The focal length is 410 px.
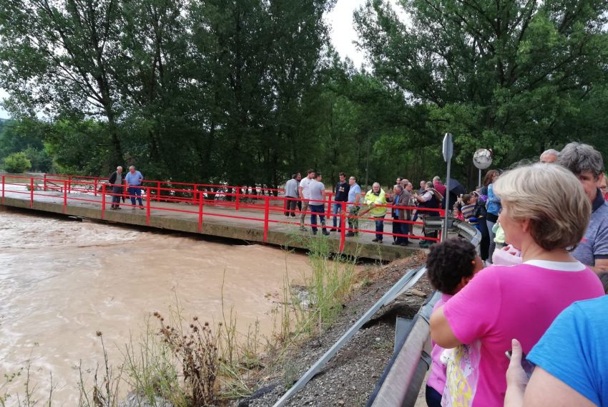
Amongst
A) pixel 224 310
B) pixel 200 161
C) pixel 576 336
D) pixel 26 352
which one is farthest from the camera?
pixel 200 161

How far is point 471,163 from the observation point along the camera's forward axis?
68.9 feet

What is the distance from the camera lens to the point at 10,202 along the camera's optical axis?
685 inches

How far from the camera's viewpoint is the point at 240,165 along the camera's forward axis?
26328 millimetres

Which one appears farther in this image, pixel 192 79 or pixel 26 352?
pixel 192 79

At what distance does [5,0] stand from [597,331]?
25411 millimetres

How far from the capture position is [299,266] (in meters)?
9.51

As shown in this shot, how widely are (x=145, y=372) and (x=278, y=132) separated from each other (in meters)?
24.7

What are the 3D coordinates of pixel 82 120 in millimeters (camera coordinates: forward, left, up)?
(21672, 11692, 4401)

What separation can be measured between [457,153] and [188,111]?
583 inches

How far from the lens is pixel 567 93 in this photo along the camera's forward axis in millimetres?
21000

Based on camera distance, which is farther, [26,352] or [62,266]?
[62,266]

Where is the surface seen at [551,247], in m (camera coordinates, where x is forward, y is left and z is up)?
(1.29, -0.78, -0.14)

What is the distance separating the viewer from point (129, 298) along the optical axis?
6.85m

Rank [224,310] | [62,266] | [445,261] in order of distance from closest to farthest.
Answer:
[445,261]
[224,310]
[62,266]

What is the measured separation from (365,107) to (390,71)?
96.2 inches

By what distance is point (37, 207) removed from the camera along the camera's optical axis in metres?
16.3

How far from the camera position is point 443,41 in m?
21.4

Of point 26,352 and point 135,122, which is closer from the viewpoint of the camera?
point 26,352

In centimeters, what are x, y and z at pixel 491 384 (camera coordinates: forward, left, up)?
(135, -62, -59)

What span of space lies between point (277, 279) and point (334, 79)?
2124 centimetres

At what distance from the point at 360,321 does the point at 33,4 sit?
79.0ft

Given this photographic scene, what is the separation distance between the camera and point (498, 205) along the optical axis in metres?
5.23
